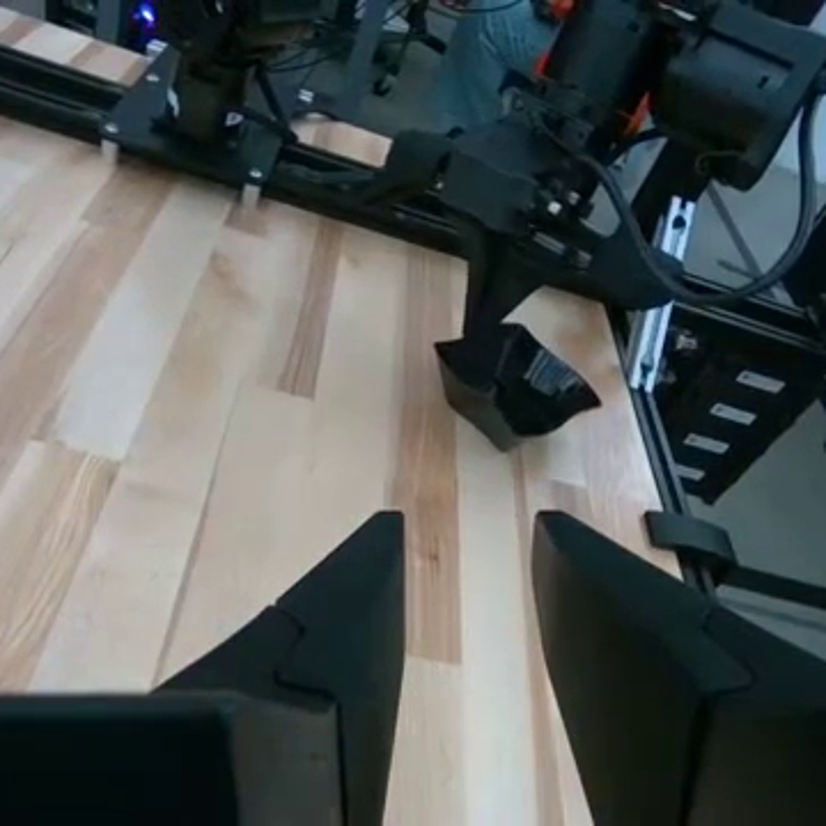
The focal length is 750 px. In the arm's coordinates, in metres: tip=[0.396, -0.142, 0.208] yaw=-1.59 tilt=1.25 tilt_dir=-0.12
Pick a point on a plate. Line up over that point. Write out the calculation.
Plate: pixel (512, 391)
Spot straight below the gripper: below the image
Error right in the image ≈ 0.107 m
Error up in the image ≈ 0.295 m
Image right, in the arm's axes = (cos(yaw), sin(yaw)) = (cos(-1.59), sin(-1.59)) = (-0.019, -1.000)
Image up, in the arm's axes = (-sin(yaw), cos(yaw)) = (1.000, -0.019)
Move = error right * image right + error up * image up = 0.107 * (-0.019, -1.000) + 0.295 * (1.000, -0.019) = (0.293, -0.113) m
Target = tip + move = (0.396, -0.142) + (0.293, -0.113) = (0.689, -0.255) m
Distance to move = sqrt(0.293^2 + (-0.113)^2) = 0.314 m
Lined up to begin with (within 0.02 m)? 0.314 >= 0.02, so no
